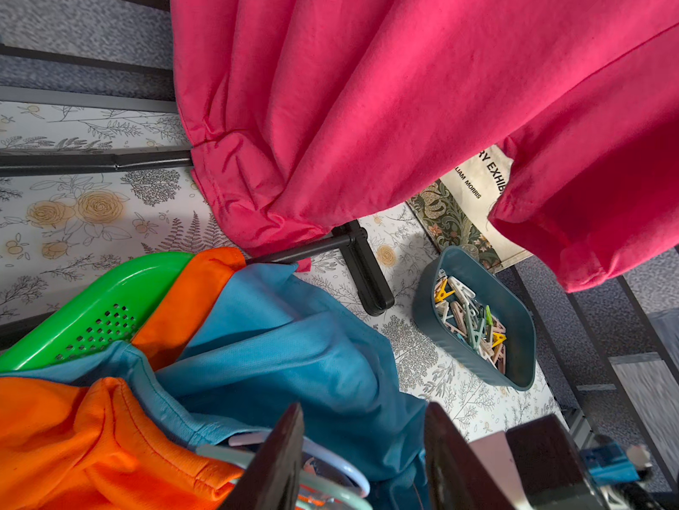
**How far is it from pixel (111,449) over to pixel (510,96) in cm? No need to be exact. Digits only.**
35

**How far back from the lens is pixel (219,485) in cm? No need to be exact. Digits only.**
18

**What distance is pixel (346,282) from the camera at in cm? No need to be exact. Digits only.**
45

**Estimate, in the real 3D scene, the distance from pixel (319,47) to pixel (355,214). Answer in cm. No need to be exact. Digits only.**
17

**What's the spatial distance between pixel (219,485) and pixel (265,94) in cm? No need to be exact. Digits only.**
32

